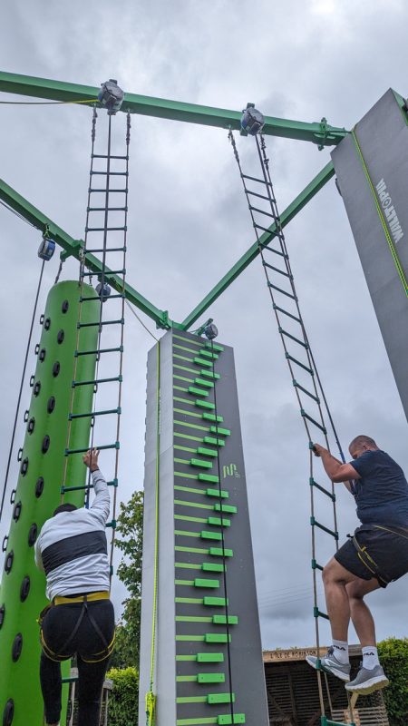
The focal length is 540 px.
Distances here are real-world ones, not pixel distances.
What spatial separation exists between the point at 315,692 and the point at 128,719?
4.54 meters

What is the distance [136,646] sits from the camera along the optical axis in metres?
13.0

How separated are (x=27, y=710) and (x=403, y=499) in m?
3.47

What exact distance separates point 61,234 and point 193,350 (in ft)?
8.59

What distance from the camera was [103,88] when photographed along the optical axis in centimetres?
595

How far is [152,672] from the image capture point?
19.1ft

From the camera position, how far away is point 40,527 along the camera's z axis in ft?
16.5

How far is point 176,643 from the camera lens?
5.73 metres

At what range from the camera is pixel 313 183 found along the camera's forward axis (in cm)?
682

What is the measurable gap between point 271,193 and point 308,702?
11998 millimetres

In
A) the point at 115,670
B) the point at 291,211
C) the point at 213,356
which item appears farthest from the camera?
the point at 115,670

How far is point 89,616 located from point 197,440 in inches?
183

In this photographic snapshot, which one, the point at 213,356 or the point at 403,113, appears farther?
the point at 213,356

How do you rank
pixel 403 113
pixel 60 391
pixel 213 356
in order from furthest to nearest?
pixel 213 356, pixel 60 391, pixel 403 113

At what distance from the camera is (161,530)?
6.70 metres

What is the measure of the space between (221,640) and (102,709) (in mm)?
6947

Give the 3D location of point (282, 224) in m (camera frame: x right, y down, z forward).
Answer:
(1.05, -1.85, 7.26)

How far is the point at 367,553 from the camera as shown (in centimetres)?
319

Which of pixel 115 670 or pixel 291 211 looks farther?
pixel 115 670

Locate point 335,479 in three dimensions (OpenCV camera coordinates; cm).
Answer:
(83, 74, 345)

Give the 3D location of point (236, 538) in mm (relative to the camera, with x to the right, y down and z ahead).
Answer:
(415, 2263, 7004)

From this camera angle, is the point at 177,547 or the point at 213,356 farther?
the point at 213,356

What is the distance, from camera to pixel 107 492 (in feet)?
12.1
